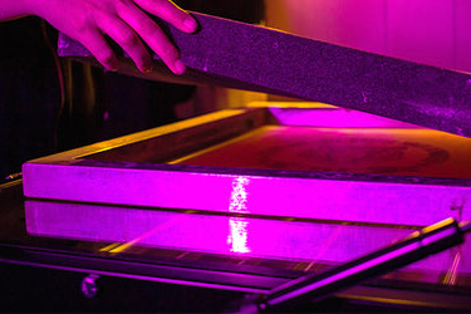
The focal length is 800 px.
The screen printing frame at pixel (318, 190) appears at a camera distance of 77.4 cm.
